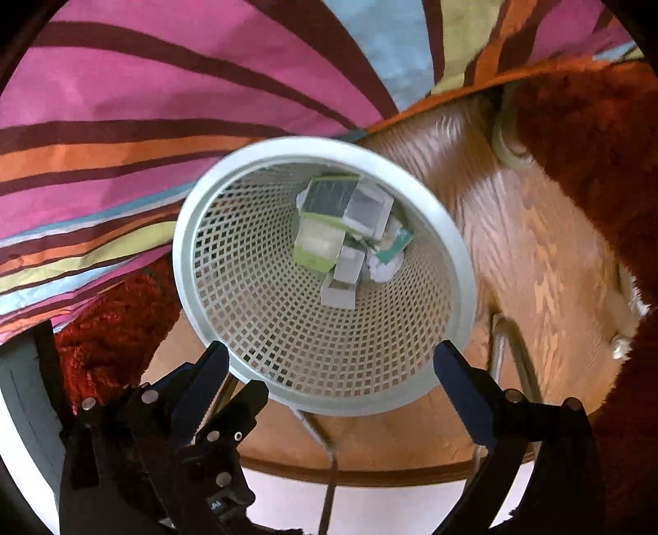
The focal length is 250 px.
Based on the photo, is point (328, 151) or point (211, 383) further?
point (328, 151)

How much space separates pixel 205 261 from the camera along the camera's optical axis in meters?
0.227

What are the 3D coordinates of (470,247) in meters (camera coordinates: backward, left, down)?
(-0.353, -0.217, -0.038)

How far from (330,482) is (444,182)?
810 millimetres

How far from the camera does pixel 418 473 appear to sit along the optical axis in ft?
2.030

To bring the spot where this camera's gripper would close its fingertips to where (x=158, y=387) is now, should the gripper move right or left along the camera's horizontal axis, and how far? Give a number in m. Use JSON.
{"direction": "left", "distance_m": 0.061}

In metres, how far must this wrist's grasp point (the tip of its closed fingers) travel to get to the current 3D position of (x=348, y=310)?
0.221

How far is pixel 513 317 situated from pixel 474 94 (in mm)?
388

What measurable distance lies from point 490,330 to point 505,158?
0.995 feet

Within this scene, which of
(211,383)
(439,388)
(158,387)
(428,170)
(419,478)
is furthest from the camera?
(419,478)

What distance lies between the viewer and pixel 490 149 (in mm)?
285

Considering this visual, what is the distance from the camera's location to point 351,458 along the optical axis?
69.7cm

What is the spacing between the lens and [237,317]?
26.8 centimetres

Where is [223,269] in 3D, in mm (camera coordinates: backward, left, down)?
(-256, 118, -2)

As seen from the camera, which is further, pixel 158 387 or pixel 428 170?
pixel 428 170

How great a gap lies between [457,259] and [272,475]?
1.153 metres

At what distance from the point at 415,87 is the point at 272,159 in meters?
0.105

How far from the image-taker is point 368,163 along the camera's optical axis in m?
0.125

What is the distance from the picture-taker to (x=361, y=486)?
64.8cm

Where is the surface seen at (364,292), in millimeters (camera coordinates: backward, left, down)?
(-362, -47, 30)

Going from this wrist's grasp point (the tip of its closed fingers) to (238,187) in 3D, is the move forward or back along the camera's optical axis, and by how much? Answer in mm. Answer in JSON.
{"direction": "forward", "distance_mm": 57}

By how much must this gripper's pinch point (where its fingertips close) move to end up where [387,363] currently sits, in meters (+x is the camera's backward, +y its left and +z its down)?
(-0.112, -0.055, 0.057)

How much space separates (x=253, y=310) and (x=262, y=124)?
22.2 cm

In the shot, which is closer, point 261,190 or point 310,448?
point 261,190

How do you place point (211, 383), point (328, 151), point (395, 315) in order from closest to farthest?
point (211, 383)
point (328, 151)
point (395, 315)

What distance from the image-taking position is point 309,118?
133 millimetres

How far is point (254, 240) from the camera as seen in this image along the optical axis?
0.294m
